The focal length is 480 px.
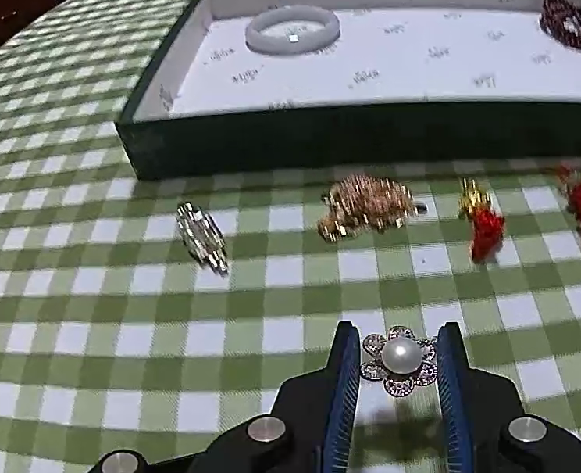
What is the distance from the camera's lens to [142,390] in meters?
0.163

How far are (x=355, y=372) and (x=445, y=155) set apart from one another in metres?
0.147

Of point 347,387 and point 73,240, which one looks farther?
point 73,240

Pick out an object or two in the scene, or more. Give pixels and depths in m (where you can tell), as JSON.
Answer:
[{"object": "green checked cloth", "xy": [8, 340], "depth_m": 0.183}, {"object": "green-walled white tray", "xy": [422, 137], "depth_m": 0.213}, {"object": "silver brooch", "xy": [203, 234], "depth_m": 0.205}, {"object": "dark red bead bracelet", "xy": [579, 23]}, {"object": "white jade bangle", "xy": [294, 30]}, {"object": "pearl flower brooch", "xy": [402, 357], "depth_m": 0.122}]

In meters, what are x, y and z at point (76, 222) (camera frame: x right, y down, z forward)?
(-0.110, -0.006, 0.227)

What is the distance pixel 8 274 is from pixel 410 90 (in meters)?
0.243

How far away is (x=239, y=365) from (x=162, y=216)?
0.088 m

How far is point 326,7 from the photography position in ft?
1.195

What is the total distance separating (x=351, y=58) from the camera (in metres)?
0.303

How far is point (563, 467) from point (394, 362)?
63 millimetres

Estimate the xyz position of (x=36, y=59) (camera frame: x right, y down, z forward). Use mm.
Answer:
(-250, -159, 390)

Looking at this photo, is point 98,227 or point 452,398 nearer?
point 452,398

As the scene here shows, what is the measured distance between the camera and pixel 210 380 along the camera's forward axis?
16.3 cm

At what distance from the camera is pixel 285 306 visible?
0.180 m

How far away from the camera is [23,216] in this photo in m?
0.236

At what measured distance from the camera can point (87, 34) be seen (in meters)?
0.409

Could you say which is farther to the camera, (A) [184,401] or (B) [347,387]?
(A) [184,401]

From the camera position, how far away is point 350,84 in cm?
27.9
